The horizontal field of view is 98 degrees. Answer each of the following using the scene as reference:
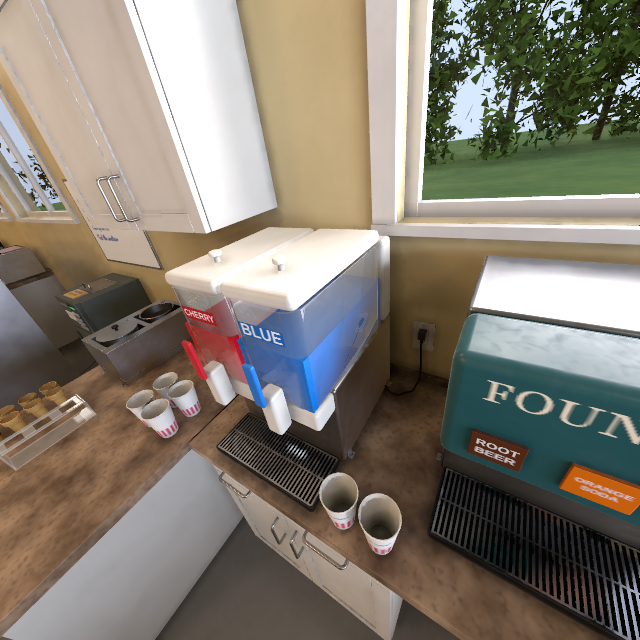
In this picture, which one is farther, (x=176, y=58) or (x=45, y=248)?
(x=45, y=248)

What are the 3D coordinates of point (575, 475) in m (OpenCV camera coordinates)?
(0.359, 0.219, 0.389)

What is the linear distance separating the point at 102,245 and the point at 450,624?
256.8 centimetres

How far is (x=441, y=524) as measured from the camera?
658mm

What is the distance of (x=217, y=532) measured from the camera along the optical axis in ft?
4.657

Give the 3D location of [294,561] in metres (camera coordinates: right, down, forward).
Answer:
(-0.114, 1.082, 1.240)

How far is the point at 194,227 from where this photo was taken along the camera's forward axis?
798 millimetres

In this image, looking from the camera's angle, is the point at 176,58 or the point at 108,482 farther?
the point at 108,482

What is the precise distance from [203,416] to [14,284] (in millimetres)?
3390

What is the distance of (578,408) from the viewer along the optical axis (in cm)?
34.6

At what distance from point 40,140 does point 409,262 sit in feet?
7.657

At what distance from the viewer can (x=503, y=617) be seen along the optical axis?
20.74 inches

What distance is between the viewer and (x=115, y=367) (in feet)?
3.902

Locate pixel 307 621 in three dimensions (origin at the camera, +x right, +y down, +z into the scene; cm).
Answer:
(-5.4, 130.4, 119.7)

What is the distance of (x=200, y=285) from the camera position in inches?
23.02

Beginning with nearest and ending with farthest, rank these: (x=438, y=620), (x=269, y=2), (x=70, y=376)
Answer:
(x=438, y=620)
(x=269, y=2)
(x=70, y=376)

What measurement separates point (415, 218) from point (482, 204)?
170mm

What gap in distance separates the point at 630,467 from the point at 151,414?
117.6 cm

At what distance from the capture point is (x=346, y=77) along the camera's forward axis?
0.685 metres

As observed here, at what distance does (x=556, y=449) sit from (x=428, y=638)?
131.6 cm

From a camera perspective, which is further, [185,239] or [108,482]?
[185,239]

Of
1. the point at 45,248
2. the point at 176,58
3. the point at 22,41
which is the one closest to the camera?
the point at 176,58

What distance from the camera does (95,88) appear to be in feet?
2.378
